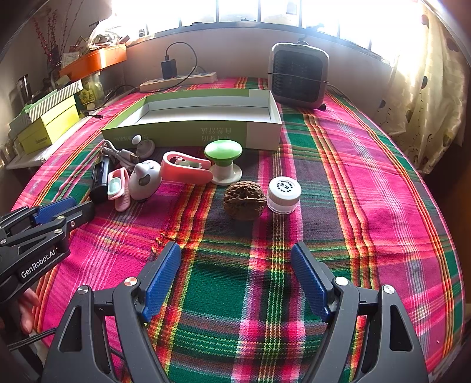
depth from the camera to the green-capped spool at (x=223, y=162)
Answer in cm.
15.5
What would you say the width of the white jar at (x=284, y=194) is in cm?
2.6
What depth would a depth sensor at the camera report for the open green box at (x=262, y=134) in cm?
18.6
